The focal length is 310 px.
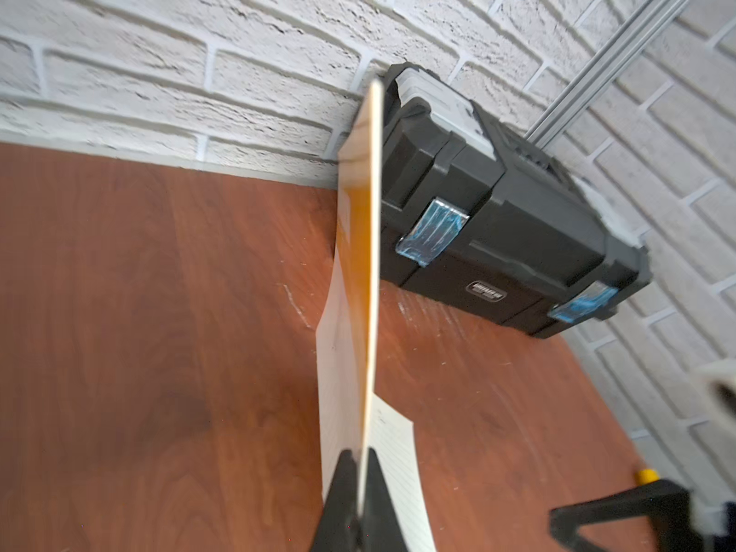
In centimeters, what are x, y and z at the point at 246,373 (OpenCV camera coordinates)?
(-10.4, 7.8, 26.1)

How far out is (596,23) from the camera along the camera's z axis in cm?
49.2

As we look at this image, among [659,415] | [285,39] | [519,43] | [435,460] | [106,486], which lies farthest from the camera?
[659,415]

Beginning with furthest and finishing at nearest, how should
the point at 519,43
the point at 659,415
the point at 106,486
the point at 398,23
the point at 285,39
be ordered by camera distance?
1. the point at 659,415
2. the point at 519,43
3. the point at 398,23
4. the point at 285,39
5. the point at 106,486

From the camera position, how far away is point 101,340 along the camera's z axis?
0.738 ft

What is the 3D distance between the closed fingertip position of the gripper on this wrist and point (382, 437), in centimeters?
21.6

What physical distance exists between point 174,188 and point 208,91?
107mm

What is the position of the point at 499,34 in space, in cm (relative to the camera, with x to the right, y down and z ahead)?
(17.9, -30.9, 43.7)

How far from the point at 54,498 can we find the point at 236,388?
0.113 m

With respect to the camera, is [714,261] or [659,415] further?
[659,415]

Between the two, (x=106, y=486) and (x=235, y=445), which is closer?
(x=106, y=486)

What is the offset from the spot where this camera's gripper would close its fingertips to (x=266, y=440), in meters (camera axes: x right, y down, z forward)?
(-0.078, 0.069, 0.145)

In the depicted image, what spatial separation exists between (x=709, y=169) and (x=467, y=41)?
1.303 ft

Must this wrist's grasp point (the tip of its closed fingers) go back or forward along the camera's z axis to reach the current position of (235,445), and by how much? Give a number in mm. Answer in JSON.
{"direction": "forward", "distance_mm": 134}

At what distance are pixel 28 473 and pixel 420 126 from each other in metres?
0.357

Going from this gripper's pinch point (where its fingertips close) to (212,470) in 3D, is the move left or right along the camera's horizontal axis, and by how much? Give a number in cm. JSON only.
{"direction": "left", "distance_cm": 10.8}

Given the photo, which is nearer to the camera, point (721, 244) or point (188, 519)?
point (188, 519)

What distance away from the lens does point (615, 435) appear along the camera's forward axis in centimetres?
48.6

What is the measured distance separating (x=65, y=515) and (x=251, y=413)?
11.3cm

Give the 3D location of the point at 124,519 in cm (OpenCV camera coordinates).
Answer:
(-14.8, 13.9, 18.0)

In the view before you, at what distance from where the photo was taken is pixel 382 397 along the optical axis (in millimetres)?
314

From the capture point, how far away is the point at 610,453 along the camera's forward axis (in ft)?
1.495

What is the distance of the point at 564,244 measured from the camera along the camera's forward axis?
14.04 inches

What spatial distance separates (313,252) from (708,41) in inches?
25.03

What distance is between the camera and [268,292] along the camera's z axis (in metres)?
0.317

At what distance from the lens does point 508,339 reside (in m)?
0.482

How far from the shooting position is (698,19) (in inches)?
18.82
